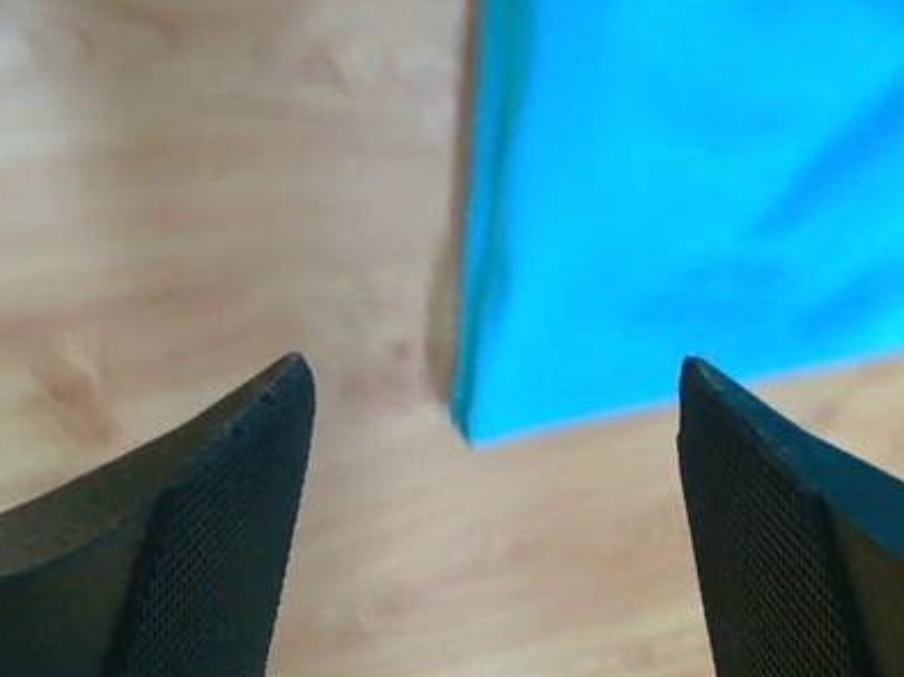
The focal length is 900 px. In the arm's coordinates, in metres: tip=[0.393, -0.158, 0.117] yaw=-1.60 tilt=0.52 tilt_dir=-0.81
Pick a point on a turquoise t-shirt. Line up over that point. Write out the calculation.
Turquoise t-shirt: at (760, 95)
Spot straight below the gripper: (345, 158)
Gap right in the image ≈ 0.118 m
Gap up in the image ≈ 0.008 m
Image right, in the arm's axes = (cos(yaw), sin(yaw)) = (cos(-1.60), sin(-1.60)) = (-0.029, -1.000)
Image up, in the arm's axes = (-sin(yaw), cos(yaw)) = (1.000, -0.029)
Move = gap right × image right + gap up × image up = 0.118 × (-0.029, -1.000) + 0.008 × (1.000, -0.029) = (0.005, -0.118) m
New position = tip + move = (0.393, -0.158) + (0.005, -0.118) = (0.398, -0.276) m
Length of the move = √(0.005² + (-0.118)²) = 0.118 m
Already lined up (within 0.02 m)? 0.118 ≥ 0.02, so no
